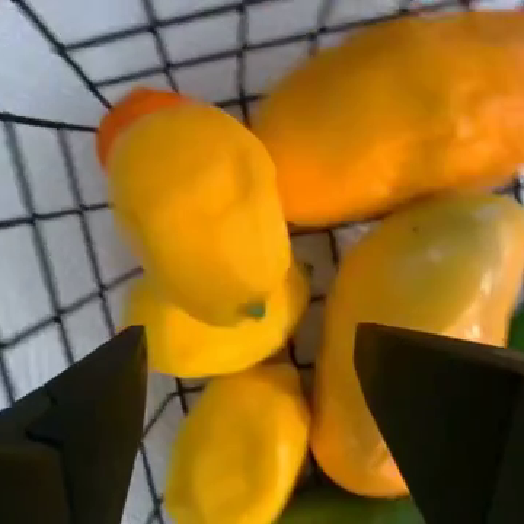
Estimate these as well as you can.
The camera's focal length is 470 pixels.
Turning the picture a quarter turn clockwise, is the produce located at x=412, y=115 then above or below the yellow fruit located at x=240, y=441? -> below
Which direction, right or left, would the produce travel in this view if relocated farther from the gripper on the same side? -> right
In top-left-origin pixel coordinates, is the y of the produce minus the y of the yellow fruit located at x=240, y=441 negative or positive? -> negative
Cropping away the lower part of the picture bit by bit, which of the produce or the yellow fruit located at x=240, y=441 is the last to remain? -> the produce
